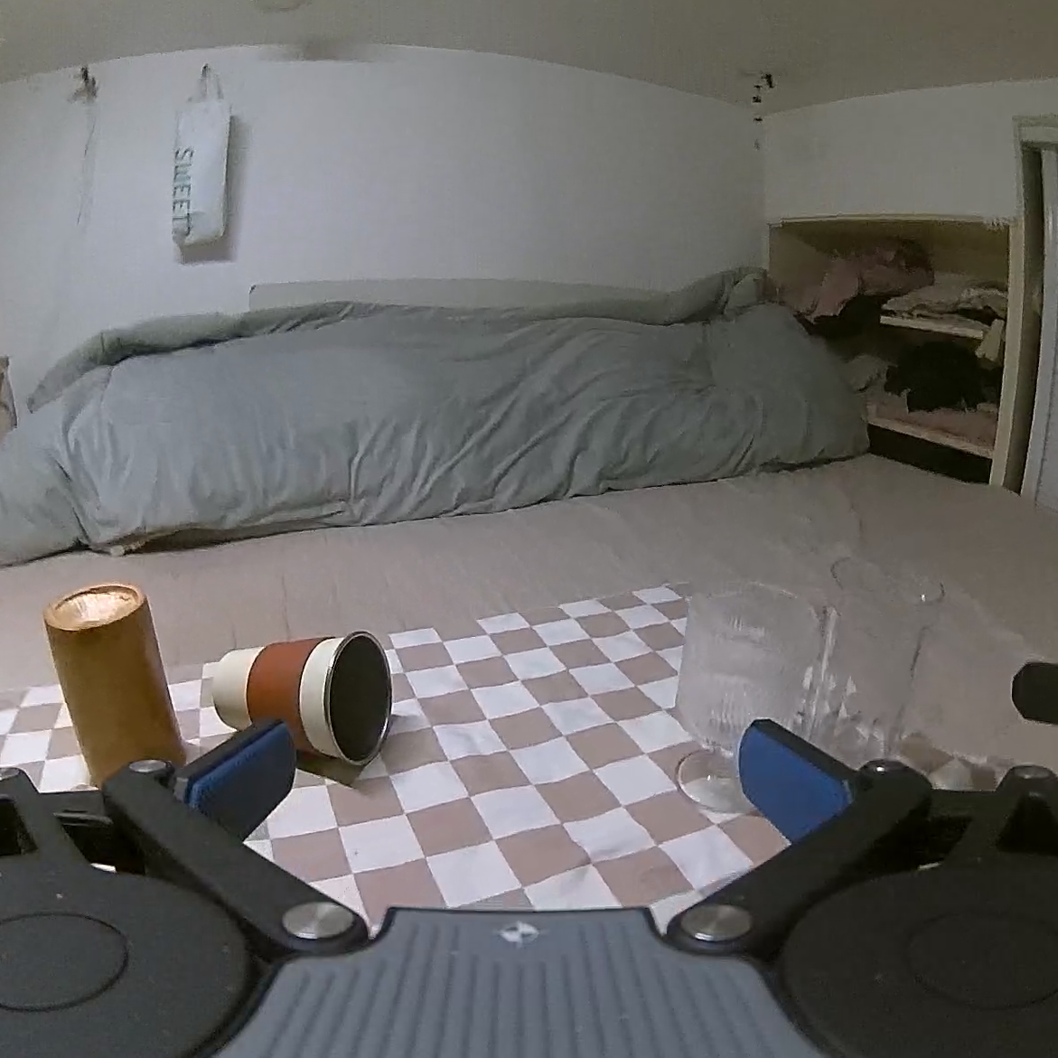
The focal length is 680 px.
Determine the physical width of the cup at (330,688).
6.7 cm or so.

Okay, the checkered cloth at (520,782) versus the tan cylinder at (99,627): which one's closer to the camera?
The tan cylinder is closer.

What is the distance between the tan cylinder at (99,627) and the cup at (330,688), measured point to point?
They're about 14.5 cm apart.

